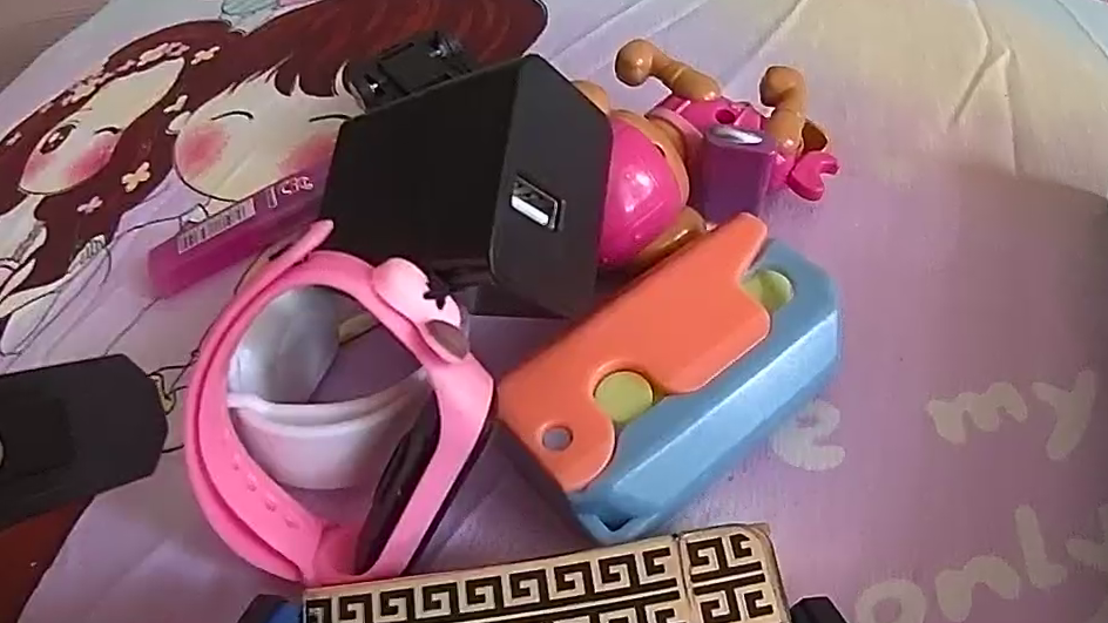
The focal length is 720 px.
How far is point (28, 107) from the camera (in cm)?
30.5
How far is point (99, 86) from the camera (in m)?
0.284
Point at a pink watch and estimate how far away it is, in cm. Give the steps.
Location: (250, 509)
Opposite edges: (204, 339), (457, 487)
Apparent size = √((457 − 204)² + (487 − 339)²) = 293 px
Actual size ≈ 4.8 cm
Distance = focal length × actual size ÷ apparent size = 720 × 4.8 ÷ 293 = 11.8 cm
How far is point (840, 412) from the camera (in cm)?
13.6
